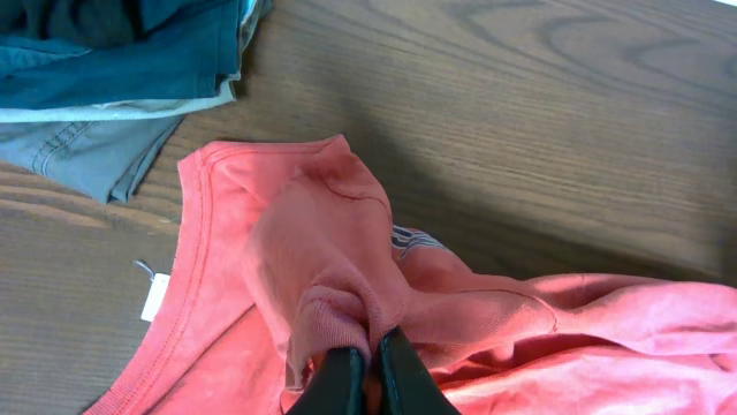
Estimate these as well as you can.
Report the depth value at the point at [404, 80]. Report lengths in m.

Approximately 0.340 m.

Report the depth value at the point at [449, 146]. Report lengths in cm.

Approximately 33.4 cm.

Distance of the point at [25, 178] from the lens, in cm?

Approximately 25.9 cm.

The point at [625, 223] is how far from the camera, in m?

Approximately 0.356 m.

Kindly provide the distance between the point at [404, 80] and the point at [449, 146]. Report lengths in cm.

Approximately 7.4 cm.

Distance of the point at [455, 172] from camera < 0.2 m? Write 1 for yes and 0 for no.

0

